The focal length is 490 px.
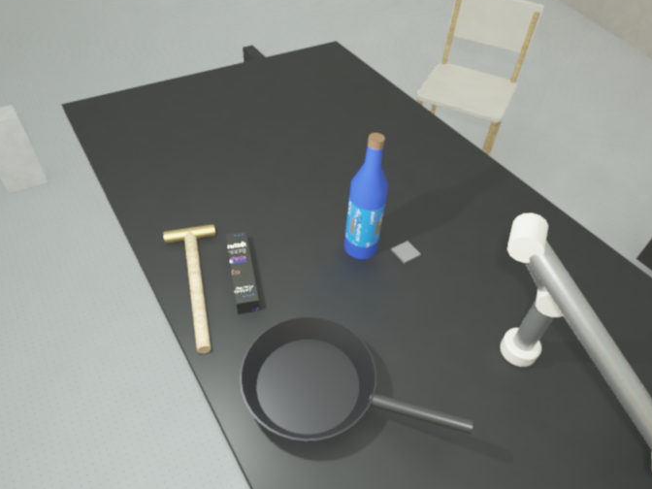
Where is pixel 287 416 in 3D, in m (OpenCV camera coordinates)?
(-0.066, 0.298, 0.849)

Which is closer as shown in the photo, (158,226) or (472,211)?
(158,226)

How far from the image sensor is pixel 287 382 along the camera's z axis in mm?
892

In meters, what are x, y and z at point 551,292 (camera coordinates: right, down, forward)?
(0.350, 0.075, 0.755)

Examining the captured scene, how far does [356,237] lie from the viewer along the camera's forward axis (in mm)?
1066

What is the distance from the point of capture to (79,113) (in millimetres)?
1449

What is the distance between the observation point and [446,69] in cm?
263.4

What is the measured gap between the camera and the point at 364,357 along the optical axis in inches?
35.56

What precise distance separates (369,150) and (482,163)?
1.899 ft

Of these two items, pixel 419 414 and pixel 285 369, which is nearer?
pixel 419 414

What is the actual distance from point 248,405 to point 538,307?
0.514 meters

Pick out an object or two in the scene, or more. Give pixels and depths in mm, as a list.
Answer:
- tile (406, 252): 1124 mm
- hammer (195, 278): 1018 mm
- pan (318, 381): 896 mm
- bottle (367, 203): 988 mm

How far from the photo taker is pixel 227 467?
163.0 centimetres

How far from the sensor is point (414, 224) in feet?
3.926

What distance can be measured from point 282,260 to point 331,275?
4.51 inches

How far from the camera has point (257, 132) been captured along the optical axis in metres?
1.428

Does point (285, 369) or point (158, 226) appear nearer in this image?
point (285, 369)

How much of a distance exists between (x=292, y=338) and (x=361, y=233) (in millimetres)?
269
